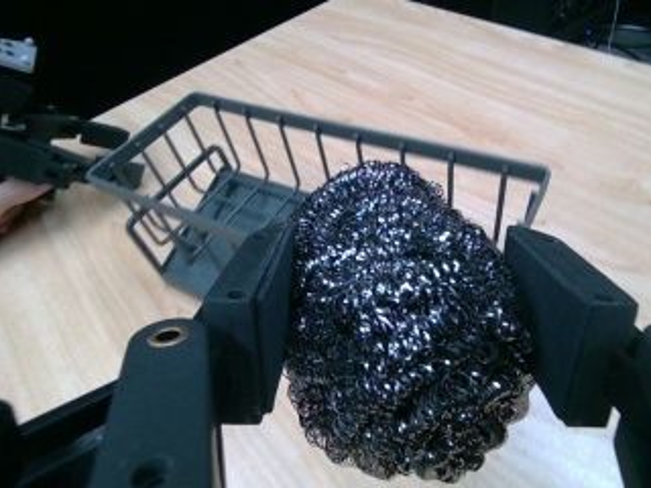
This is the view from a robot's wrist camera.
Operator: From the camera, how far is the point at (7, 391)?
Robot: It's roughly 30.2 cm from the lens.
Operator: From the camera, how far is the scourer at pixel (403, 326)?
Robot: It's roughly 7.7 cm from the lens.
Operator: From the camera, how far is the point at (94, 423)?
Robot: It's roughly 6.7 cm from the lens.
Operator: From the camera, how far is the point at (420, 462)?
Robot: It's roughly 7.7 cm from the lens.
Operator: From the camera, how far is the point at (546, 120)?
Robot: It's roughly 36.8 cm from the lens.
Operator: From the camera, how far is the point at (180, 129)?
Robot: It's roughly 47.9 cm from the lens.
